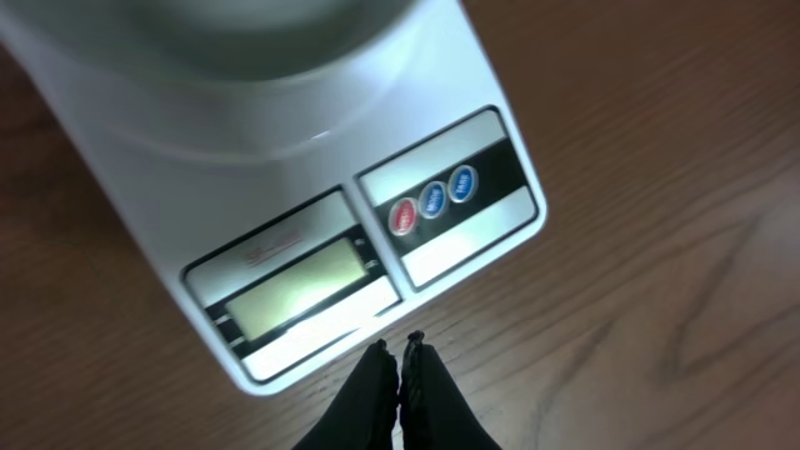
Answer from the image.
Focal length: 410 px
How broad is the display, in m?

0.018 metres.

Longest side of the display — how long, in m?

0.053 metres.

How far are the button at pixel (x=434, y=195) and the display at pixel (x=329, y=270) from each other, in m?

0.053 metres.

